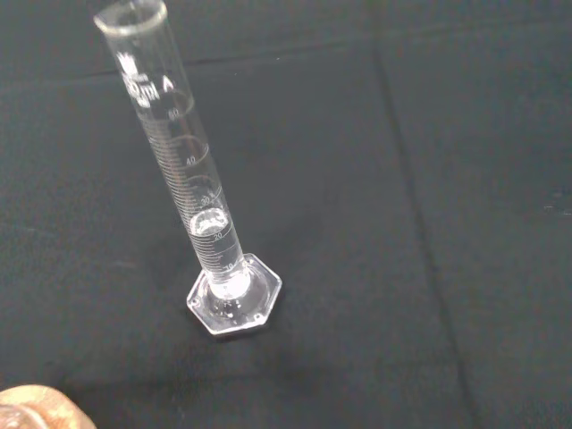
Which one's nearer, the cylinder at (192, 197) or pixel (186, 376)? cylinder at (192, 197)
